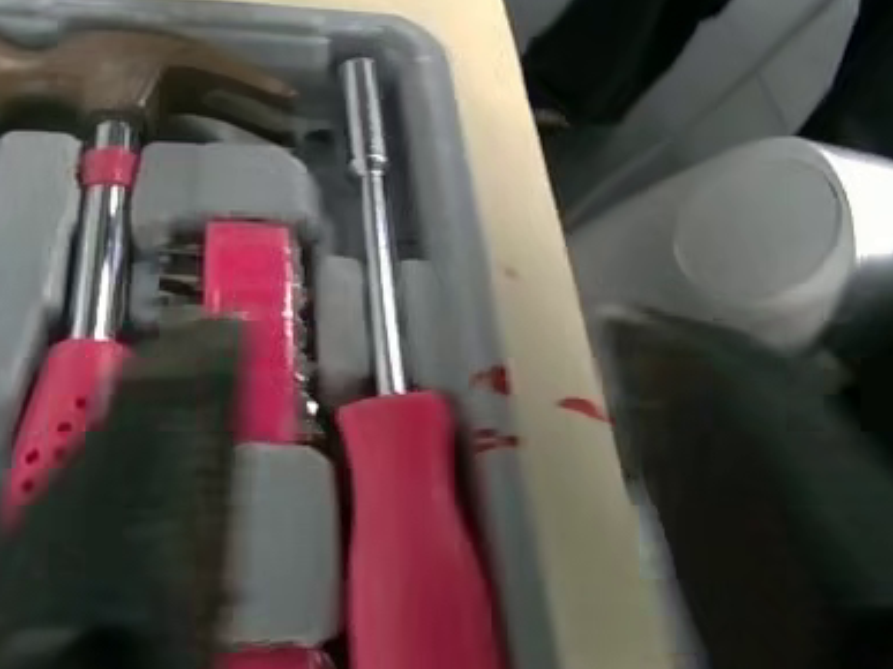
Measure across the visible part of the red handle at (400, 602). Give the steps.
Actual size ≈ 2.2 cm
Edge pixels: (346, 608), (489, 594)
Size in pixels = sqrt((489 - 346)^2 + (608 - 594)^2) = 144 px
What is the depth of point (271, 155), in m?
0.183
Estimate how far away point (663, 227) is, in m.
0.321
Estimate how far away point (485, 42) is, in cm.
23.8
